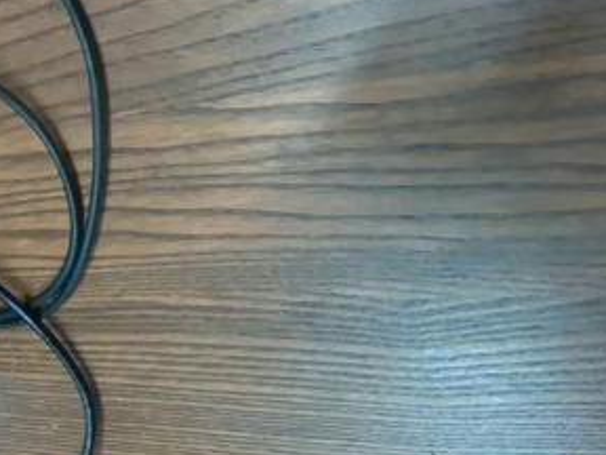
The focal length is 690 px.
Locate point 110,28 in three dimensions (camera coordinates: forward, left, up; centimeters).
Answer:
(22.2, 6.3, 6.5)

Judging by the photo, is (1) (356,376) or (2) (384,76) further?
(1) (356,376)

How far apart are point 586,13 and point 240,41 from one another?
0.097 metres

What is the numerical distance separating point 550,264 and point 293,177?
0.275 feet

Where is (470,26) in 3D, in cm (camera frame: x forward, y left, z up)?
(19.2, -4.6, 5.5)

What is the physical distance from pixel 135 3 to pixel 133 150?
0.161 feet

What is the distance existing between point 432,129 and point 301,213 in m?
0.051

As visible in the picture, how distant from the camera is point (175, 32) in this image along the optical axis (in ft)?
0.710

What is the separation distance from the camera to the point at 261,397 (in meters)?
0.262

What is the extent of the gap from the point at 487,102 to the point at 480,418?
0.361ft

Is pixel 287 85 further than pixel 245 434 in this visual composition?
No

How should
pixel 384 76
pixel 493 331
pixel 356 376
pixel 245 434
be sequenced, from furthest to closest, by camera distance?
pixel 245 434 > pixel 356 376 > pixel 493 331 > pixel 384 76

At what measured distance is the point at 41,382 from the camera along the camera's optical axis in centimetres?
29.5

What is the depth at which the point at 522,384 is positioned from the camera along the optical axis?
228mm

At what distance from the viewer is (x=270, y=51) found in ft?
0.688

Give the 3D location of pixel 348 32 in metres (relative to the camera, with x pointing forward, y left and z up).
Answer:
(0.201, -0.013, 0.056)

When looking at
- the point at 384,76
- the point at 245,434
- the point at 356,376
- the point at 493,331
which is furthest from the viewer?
the point at 245,434

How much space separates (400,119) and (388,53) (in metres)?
0.019

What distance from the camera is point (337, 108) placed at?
211 millimetres

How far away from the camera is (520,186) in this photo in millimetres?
204

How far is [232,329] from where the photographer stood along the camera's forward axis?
0.831 feet

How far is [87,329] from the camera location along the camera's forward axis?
0.274m

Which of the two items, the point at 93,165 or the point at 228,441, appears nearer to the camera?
the point at 93,165
